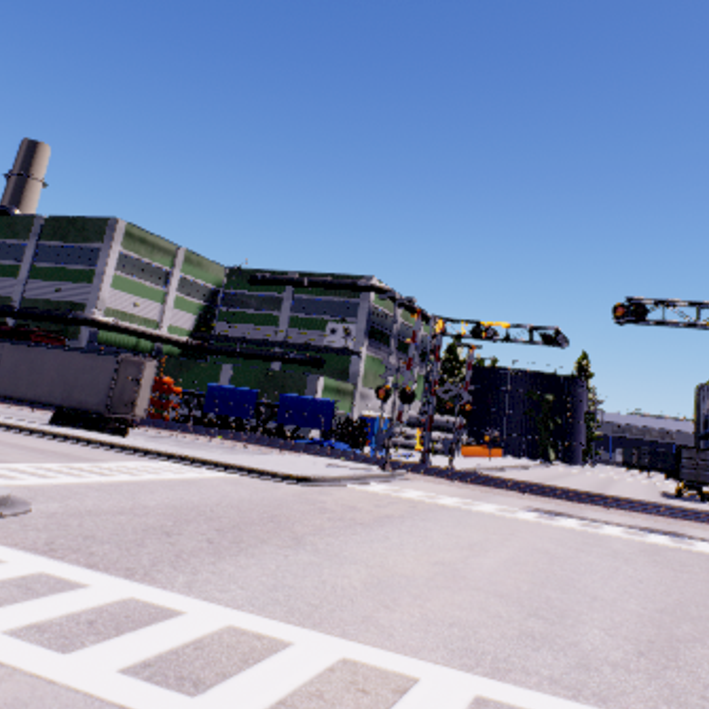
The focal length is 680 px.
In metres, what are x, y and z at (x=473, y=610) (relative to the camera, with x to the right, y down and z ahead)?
(1.72, 3.54, 10.44)

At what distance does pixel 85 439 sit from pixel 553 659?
2276cm

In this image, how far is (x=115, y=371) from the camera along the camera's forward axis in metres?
32.3

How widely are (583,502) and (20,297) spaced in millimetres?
47020

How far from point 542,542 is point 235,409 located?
105 feet

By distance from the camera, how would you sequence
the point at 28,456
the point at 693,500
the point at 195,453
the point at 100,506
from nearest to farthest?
the point at 100,506 → the point at 28,456 → the point at 195,453 → the point at 693,500

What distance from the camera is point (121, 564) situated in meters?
10.4

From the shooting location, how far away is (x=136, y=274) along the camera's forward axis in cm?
5771

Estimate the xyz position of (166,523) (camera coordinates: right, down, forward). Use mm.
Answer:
(-3535, 3057, 13821)

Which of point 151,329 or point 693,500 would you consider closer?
point 693,500

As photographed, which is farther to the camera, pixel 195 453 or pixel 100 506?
pixel 195 453

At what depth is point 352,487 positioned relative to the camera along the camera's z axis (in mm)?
25467

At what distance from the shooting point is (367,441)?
5989cm

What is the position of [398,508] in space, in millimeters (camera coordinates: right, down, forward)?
(1359, 4367, 21155)

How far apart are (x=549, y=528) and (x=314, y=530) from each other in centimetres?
930

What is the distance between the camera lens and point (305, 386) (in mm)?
55146

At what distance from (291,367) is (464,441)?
848 inches

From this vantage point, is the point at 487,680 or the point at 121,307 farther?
the point at 121,307

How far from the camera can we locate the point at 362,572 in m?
11.9

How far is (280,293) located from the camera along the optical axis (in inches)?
2616

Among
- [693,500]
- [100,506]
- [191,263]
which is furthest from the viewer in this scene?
[191,263]

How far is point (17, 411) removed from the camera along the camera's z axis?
42.9 metres

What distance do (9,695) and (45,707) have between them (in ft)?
1.17
